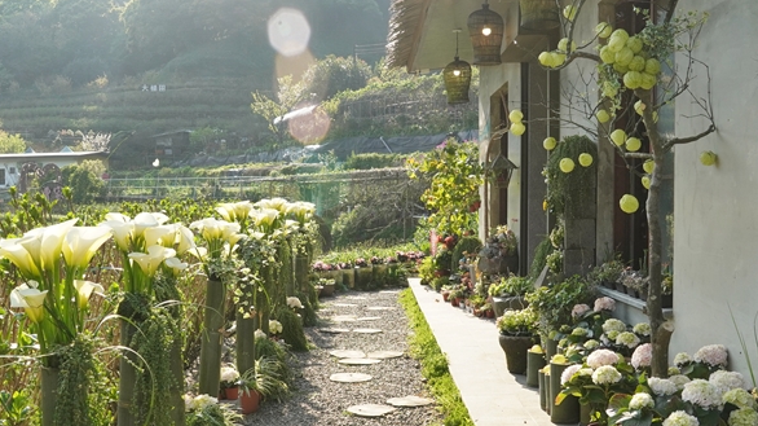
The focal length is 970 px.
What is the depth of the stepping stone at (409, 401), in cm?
621.5
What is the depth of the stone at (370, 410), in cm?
617.3
